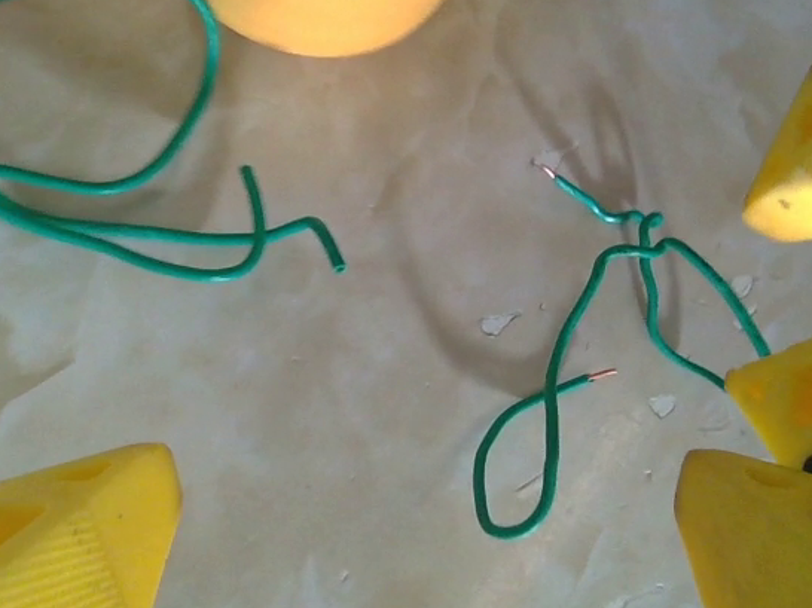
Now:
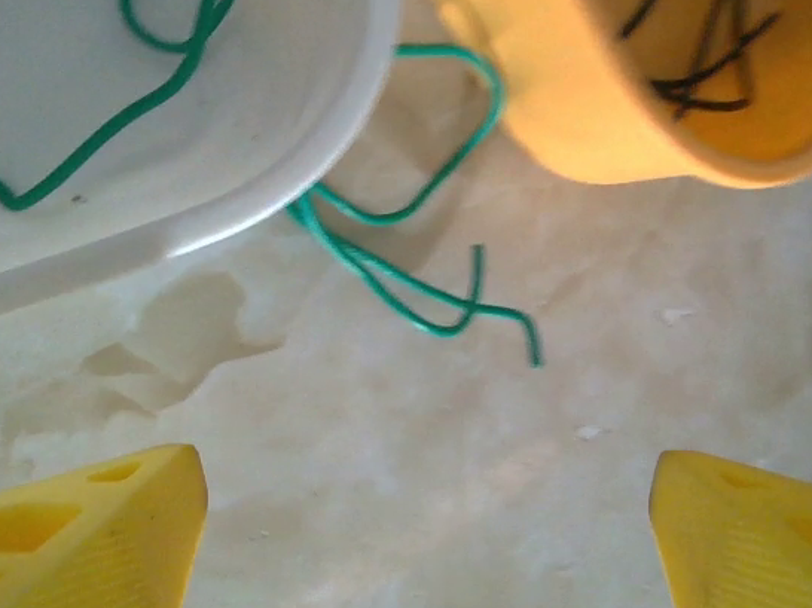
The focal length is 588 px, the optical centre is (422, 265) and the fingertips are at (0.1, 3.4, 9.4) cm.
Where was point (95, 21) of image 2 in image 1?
out of view
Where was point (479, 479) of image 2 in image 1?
[372, 425]
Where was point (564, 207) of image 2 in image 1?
[362, 91]
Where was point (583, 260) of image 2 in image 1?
[409, 140]
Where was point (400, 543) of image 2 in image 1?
[300, 525]
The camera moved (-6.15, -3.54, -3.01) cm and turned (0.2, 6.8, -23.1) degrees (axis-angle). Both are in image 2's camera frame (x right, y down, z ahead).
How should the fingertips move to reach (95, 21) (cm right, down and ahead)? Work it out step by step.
Same point in image 1: out of view, so can't triangulate
Estimated depth ≈ 13.8 cm
Right of the camera = (x - centre x) * depth / focal length = (95 - 422) * 13.8 / 588 = -7.7 cm
Down from the camera = (y - centre y) * depth / focal length = (21 - 265) * 13.8 / 588 = -5.7 cm
Offset = (right, down, depth) - fingertips = (-7.7, -5.7, 13.8) - (0.1, 3.4, 9.4) = (-7.8, -9.1, 4.4) cm
Is that point where the fingertips would close? no
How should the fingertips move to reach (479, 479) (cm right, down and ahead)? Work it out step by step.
Same point in image 1: (372, 425)
Lens distortion: small
With the camera's turn undone = (372, 425) rotated by (-0.2, -6.8, 23.1) degrees = (241, 384)
Parallax in x = 241 - 479 = -238 px
Pixels from centre = 241 - 422 = -181 px
Depth = (focal length * move right - pixels from centre * move ahead) / parallax = (588 * (-6.15) - (-181) * (-3.01)) / (-238) = (-3616.2 - 544.81) / (-238) = -4161.01 / (-238) = 17.5 cm
Right of the camera = (x - centre x) * depth / focal length = (479 - 422) * 17.5 / 588 = 1.7 cm
Down from the camera = (y - centre y) * depth / focal length = (479 - 265) * 17.5 / 588 = 6.4 cm
Offset = (right, down, depth) - fingertips = (1.7, 6.4, 17.5) - (0.1, 3.4, 9.4) = (1.6, 3.0, 8.1) cm
Is that point where the fingertips would close? no
